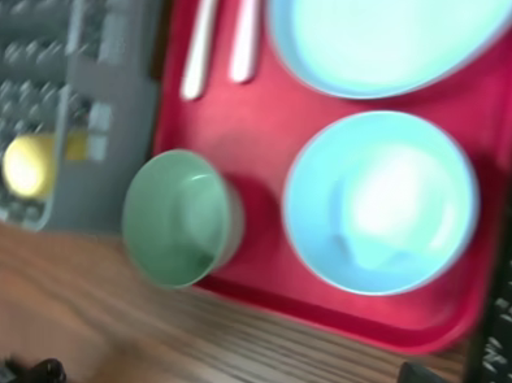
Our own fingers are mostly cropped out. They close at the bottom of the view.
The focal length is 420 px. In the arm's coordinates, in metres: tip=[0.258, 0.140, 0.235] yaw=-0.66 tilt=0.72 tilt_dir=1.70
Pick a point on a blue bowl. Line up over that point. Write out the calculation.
Blue bowl: pixel (382, 190)
Spot straight below the gripper: (396, 297)
Offset right in the picture ≈ -0.016 m
Offset up in the picture ≈ 0.073 m
Picture right, in the arm's axes = (cos(yaw), sin(yaw)) = (cos(-0.66), sin(-0.66)) = (0.790, -0.613)
Picture up, in the arm's axes = (-sin(yaw), cos(yaw)) = (0.613, 0.790)
Move = offset right × picture right + offset up × picture up = -0.016 × (0.790, -0.613) + 0.073 × (0.613, 0.790) = (0.032, 0.067) m
Goal = tip + move = (0.258, 0.140) + (0.032, 0.067) = (0.290, 0.207) m
Distance to move = √(0.032² + 0.067²) = 0.074 m
Lined up already (within 0.02 m)? 0.074 ≥ 0.02, so no
